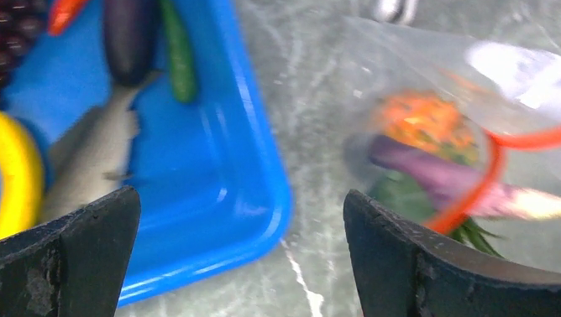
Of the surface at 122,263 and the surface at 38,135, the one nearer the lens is the surface at 122,263.
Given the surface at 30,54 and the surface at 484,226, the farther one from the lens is the surface at 484,226.
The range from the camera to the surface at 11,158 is 0.299 m.
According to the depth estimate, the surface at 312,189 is 0.400 m from the camera.
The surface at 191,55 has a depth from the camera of 0.353 m.
